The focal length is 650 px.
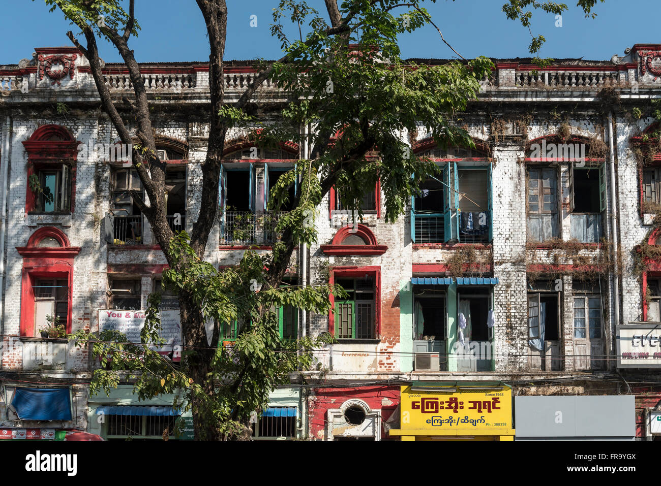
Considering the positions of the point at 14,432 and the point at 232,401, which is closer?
the point at 232,401

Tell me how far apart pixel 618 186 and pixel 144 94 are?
34.7 feet

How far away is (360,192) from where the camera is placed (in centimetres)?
1055

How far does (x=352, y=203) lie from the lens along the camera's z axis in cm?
1077

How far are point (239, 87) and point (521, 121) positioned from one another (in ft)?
21.9

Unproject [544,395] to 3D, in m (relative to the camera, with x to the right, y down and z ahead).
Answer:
(4.70, 3.36, 14.15)

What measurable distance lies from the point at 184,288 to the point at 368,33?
4.70 m

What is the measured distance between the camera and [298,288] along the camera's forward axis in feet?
32.0

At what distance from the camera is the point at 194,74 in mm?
15445

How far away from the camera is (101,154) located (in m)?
15.3

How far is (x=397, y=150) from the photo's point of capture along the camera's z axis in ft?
33.1

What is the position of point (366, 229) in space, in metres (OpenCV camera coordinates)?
(0.83, -0.31, 14.91)

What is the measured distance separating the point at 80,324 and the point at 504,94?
437 inches

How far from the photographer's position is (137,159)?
10.5m

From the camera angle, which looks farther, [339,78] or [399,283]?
[399,283]

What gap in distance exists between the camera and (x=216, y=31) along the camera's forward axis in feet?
34.4

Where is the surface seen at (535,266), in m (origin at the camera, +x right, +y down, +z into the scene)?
(4.69, 0.55, 14.77)

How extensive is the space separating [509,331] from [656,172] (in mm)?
5227

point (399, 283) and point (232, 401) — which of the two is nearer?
point (232, 401)

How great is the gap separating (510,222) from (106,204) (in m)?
9.44

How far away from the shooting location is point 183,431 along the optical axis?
410 inches
